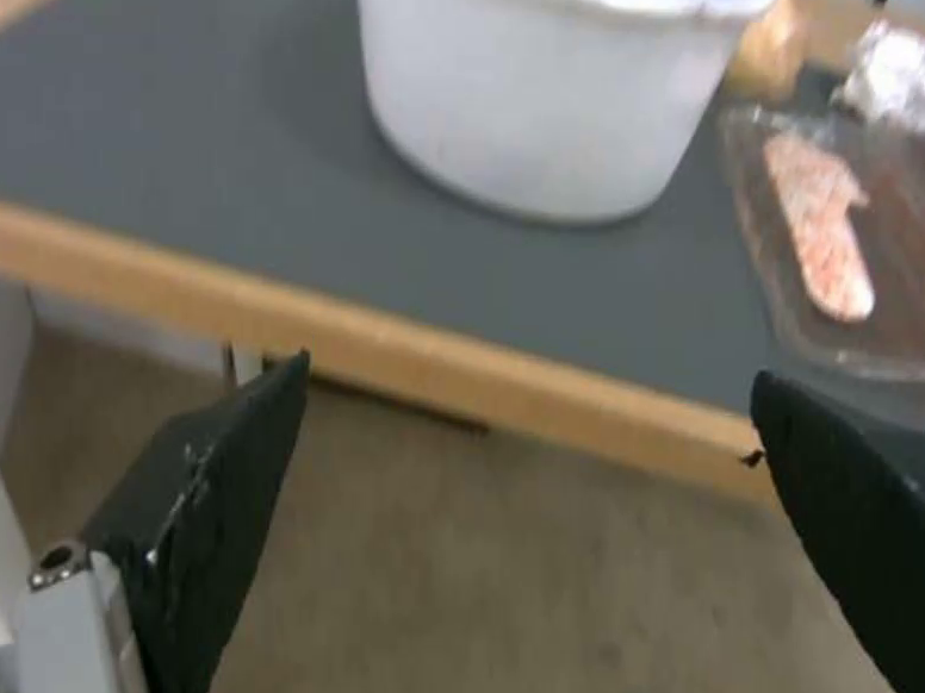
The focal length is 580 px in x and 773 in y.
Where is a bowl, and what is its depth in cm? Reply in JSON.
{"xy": [556, 89], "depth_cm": 24.6}
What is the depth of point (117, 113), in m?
0.28
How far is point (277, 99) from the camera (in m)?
0.31
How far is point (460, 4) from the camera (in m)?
0.23
